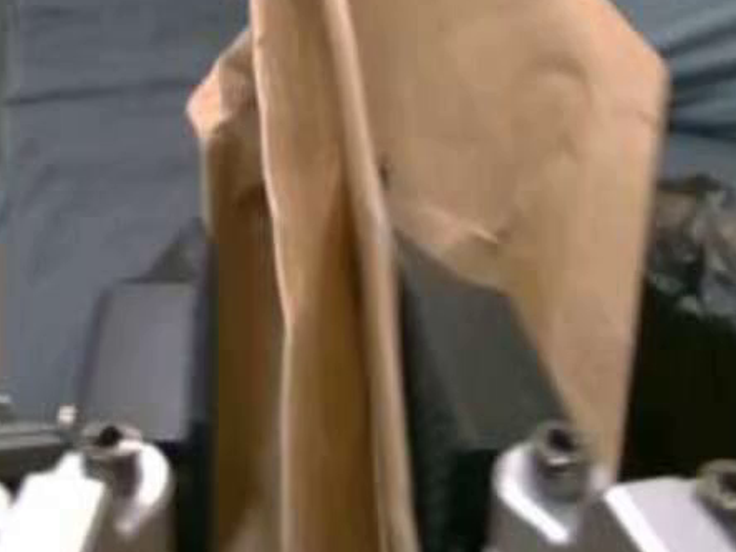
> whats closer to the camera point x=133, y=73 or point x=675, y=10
Point x=675, y=10.
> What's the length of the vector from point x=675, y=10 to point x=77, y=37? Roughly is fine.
It comes to 66 cm.
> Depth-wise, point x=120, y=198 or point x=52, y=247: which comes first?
Point x=52, y=247 is closer.
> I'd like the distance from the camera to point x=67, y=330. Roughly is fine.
Somewhere near 36 cm.
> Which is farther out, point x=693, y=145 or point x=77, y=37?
Point x=77, y=37 is further away.
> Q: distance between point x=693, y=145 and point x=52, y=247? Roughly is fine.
I get 48 cm.
